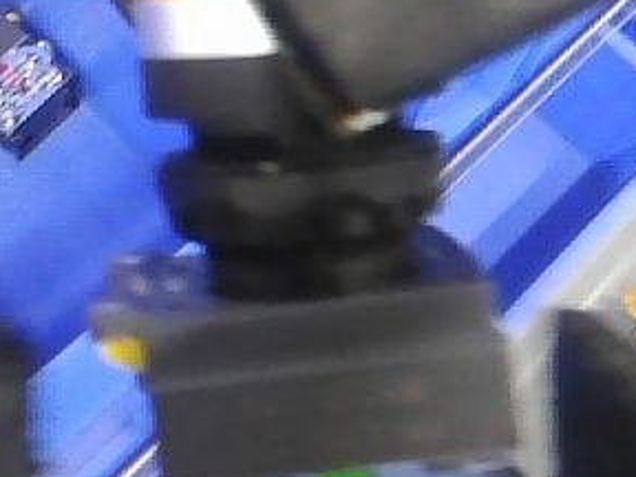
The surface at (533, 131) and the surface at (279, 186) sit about 100.7 cm from each other.
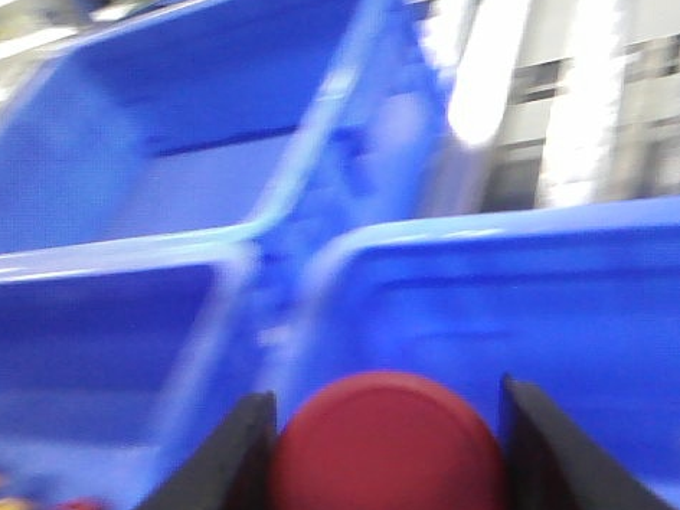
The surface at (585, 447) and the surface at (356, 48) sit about 43.7 cm from each other.
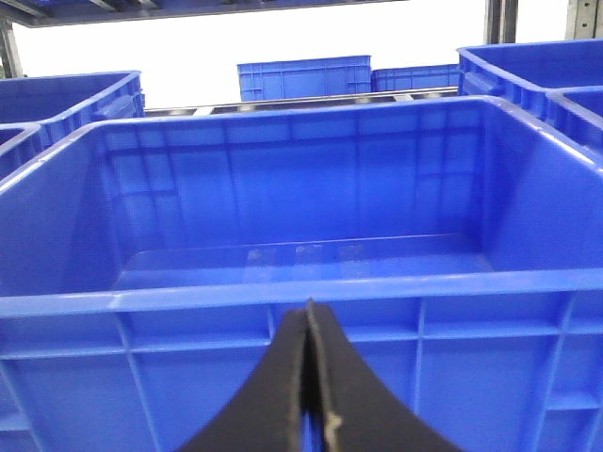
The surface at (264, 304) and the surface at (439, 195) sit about 35.6 cm from each other.
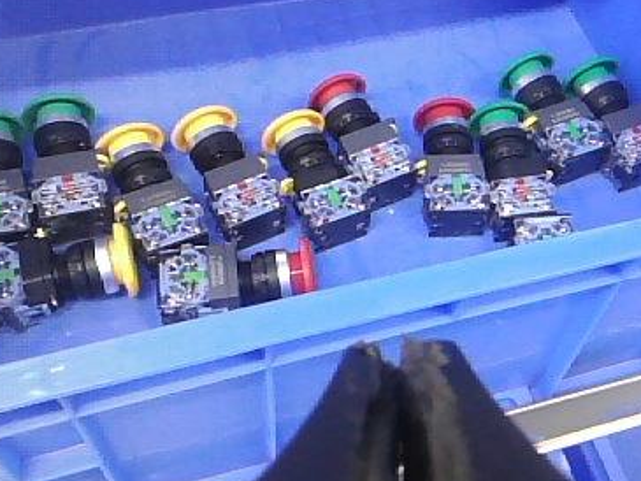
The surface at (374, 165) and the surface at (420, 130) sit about 5.2 cm from each other.
